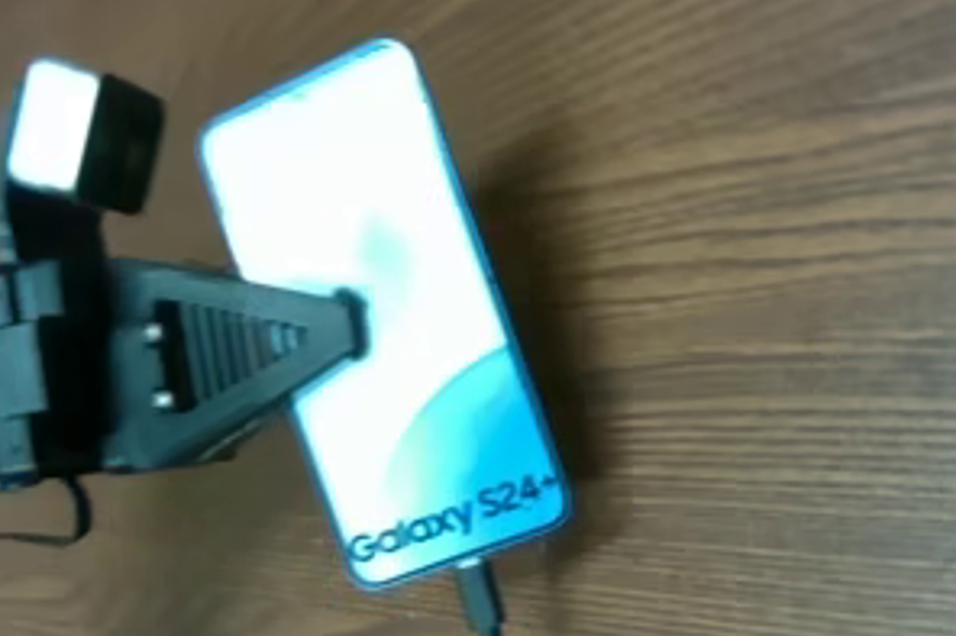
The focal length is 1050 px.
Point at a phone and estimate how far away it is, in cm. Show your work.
Pixel: (324, 156)
Edge pixels: (297, 79), (467, 560)
Span in pixels = √((467 − 297)² + (560 − 79)²) = 510 px
True span ≈ 15.7 cm
Distance from the camera = focal length × true span / span in pixels = 1050 × 15.7 / 510 = 32.3 cm
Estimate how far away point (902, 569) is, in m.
0.281
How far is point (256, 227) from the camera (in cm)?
32.6
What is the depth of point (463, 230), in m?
0.311
